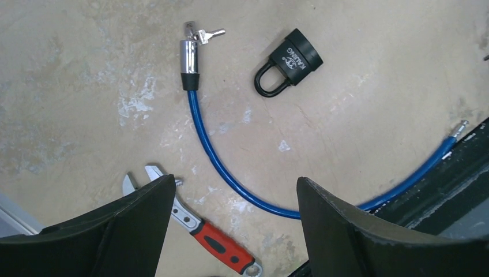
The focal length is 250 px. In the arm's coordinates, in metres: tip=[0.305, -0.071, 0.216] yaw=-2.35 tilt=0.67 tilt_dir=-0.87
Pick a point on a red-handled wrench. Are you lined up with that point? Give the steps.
Red-handled wrench: at (219, 244)
Where the gripper would land, going straight down: (231, 132)
Error right in the image ≈ -0.018 m
Error up in the image ≈ -0.167 m
Image right, in the arm's axes = (cos(yaw), sin(yaw)) = (cos(-2.35), sin(-2.35)) = (-0.703, -0.711)
Image up, in the arm's axes = (-sin(yaw), cos(yaw)) = (0.711, -0.703)
Move = error right × image right + error up × image up = -0.018 × (-0.703, -0.711) + (-0.167) × (0.711, -0.703) = (-0.106, 0.130) m
New position = tip + move = (0.305, -0.071) + (-0.106, 0.130) = (0.199, 0.059) m
Length of the move = √((-0.106)² + 0.130²) = 0.168 m
Lined up (within 0.02 m)? 0.168 ≥ 0.02, so no
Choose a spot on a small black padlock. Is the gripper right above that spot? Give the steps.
Small black padlock: at (296, 57)
Where the gripper would land, going straight down: (231, 132)
Error right in the image ≈ 0.081 m
Error up in the image ≈ 0.098 m
Image right, in the arm's axes = (cos(yaw), sin(yaw)) = (cos(-2.35), sin(-2.35)) = (-0.703, -0.711)
Image up, in the arm's axes = (-sin(yaw), cos(yaw)) = (0.711, -0.703)
Move = error right × image right + error up × image up = 0.081 × (-0.703, -0.711) + 0.098 × (0.711, -0.703) = (0.013, -0.126) m
New position = tip + move = (0.305, -0.071) + (0.013, -0.126) = (0.318, -0.197) m
Length of the move = √(0.013² + (-0.126)²) = 0.127 m
Lined up (within 0.02 m)? 0.127 ≥ 0.02, so no
